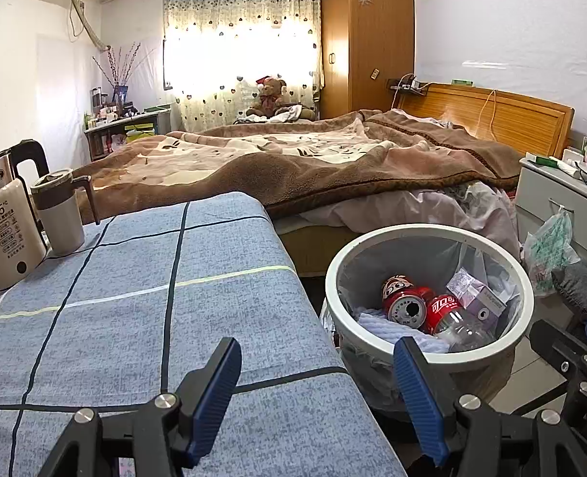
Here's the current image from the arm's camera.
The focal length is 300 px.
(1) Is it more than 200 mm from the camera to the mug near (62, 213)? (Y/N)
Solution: Y.
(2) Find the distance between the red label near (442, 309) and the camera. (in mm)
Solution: 315
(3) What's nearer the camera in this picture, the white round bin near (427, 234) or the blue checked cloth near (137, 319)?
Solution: blue checked cloth
